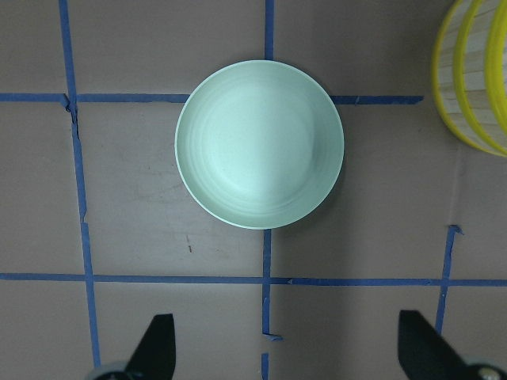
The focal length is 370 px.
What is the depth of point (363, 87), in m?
0.443
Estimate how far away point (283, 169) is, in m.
0.461
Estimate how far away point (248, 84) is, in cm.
43.6
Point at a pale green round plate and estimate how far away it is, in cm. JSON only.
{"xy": [259, 138], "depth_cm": 45.3}
